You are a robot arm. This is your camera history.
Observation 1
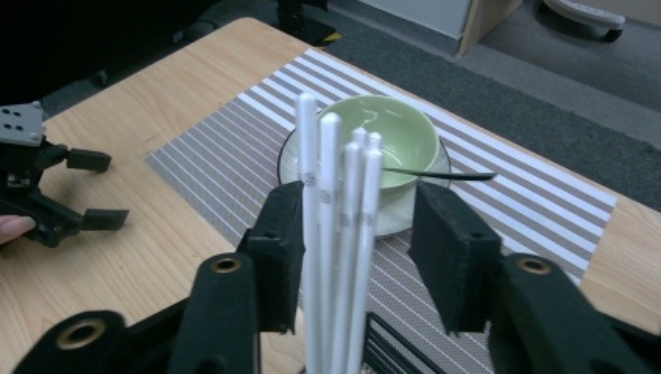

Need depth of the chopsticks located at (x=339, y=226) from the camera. 14.6 cm.
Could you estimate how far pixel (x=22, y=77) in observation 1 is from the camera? 119.1 cm.
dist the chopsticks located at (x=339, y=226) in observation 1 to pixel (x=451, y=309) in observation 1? 7.4 cm.
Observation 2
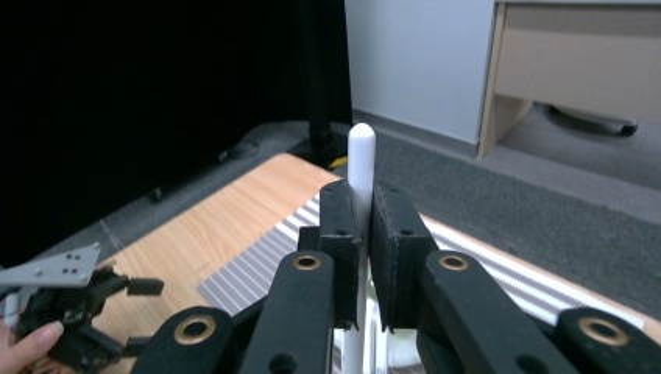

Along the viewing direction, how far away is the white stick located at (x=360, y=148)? 9.6 cm.
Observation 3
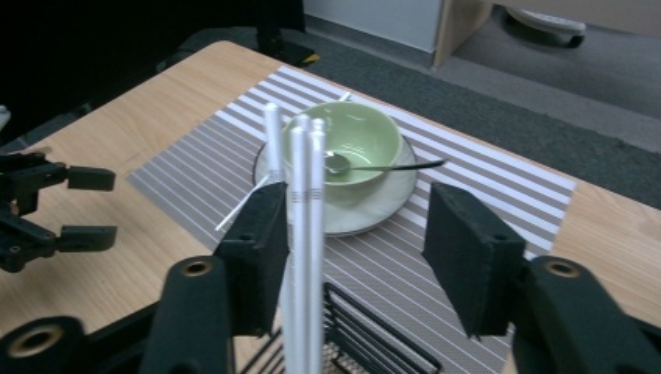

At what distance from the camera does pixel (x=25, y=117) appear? 125.4 cm.
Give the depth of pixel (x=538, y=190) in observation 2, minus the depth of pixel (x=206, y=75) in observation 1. 84.1 cm.
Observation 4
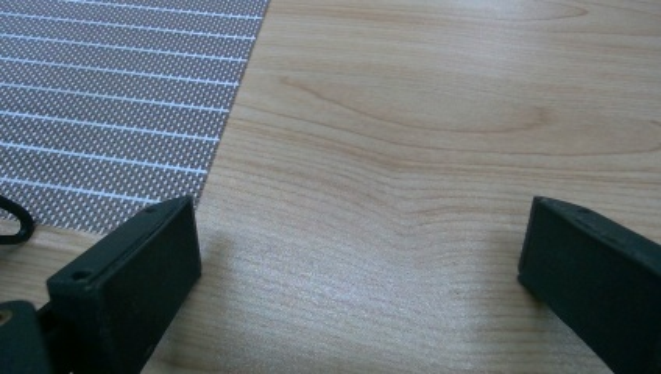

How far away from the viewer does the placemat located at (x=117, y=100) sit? 12.5 cm.
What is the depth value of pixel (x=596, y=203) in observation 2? 125.6 cm.
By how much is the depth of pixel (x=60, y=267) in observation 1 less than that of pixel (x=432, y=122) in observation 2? 133.2 cm.
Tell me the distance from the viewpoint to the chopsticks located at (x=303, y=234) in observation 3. 16.2 cm.
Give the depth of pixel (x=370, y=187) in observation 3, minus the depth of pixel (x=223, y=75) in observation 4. 19.3 cm.
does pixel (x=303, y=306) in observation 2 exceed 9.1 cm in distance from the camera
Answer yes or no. No.
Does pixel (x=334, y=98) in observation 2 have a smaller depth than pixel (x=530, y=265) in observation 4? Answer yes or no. No.
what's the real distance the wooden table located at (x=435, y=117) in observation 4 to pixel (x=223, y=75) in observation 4 8.2 cm.
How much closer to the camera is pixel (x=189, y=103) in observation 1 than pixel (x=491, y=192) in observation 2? 90.5 cm.
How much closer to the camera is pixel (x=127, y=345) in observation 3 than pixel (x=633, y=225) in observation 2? 109.8 cm.
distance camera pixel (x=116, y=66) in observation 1 144.4 cm.
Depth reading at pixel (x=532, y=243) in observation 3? 33.2 cm.
